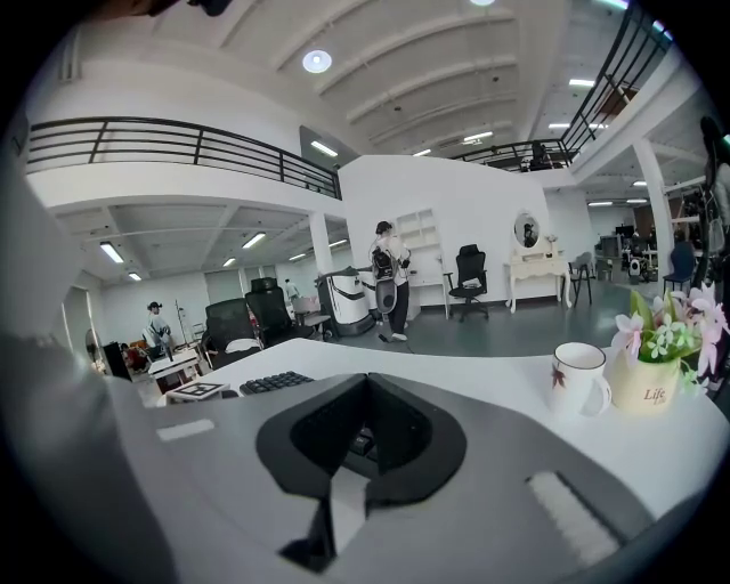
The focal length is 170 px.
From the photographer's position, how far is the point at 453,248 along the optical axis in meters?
2.775

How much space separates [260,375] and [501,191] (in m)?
3.615

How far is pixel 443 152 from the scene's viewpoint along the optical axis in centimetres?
546.1

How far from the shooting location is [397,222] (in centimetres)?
316.2

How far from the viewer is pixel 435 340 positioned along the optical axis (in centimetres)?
201.4

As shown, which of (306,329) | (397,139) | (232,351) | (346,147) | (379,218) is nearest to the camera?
(232,351)

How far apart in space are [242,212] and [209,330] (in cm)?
233.9

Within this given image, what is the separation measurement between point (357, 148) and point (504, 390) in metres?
6.475

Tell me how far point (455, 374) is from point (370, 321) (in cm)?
263.4

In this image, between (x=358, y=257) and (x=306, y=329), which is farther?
(x=358, y=257)

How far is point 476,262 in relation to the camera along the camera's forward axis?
247.3 centimetres

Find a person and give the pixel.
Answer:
[400, 306]

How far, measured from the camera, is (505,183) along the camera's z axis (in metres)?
2.114

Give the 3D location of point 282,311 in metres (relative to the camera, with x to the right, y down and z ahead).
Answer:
(-1.106, 0.286, 2.079)

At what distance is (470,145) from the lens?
15.940 ft

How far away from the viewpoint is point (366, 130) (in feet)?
15.752

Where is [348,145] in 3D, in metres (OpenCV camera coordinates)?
(-0.582, -4.319, 4.235)

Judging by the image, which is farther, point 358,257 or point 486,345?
point 358,257
